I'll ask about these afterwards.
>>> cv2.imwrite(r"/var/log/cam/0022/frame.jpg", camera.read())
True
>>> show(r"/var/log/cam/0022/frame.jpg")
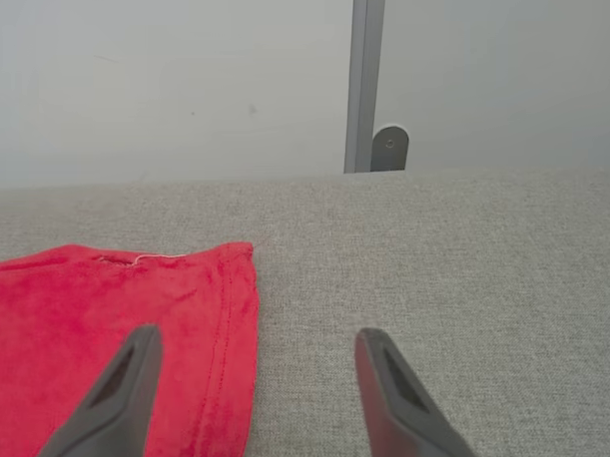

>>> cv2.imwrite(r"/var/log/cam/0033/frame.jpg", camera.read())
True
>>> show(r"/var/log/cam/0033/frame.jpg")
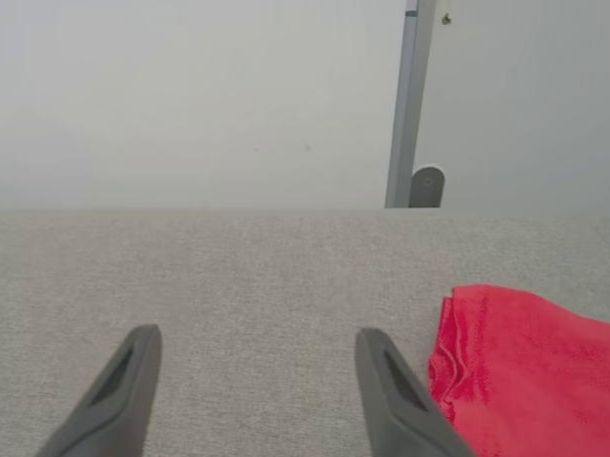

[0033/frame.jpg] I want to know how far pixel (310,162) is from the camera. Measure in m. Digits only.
0.628
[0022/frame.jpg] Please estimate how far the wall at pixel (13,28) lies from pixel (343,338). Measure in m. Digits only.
0.460
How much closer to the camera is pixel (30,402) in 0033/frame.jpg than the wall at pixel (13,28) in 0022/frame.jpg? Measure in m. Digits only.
0.216
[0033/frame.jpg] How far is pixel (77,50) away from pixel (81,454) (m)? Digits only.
0.584
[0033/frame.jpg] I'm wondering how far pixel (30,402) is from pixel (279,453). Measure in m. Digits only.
0.138
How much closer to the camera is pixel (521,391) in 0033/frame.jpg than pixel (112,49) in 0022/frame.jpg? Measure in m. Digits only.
0.260
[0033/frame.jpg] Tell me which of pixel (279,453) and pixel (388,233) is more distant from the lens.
pixel (388,233)
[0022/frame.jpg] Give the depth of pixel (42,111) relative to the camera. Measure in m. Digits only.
0.516
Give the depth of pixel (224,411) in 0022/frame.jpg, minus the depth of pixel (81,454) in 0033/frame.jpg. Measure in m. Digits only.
0.116
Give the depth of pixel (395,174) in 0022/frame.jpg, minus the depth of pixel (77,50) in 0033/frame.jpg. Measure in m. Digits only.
-0.208
